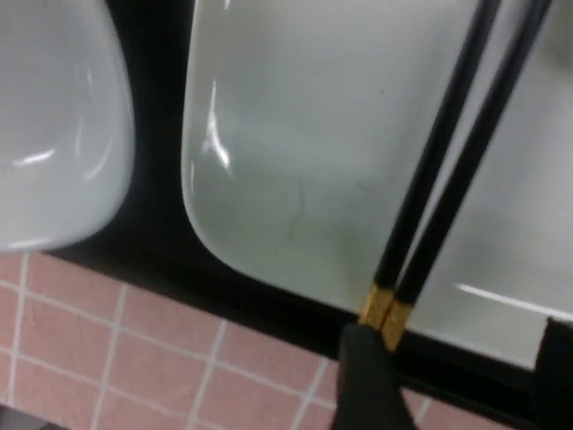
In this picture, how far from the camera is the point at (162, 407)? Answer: approximately 27.4 cm
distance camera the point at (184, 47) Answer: approximately 18.8 cm
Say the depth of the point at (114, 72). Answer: approximately 17.2 cm
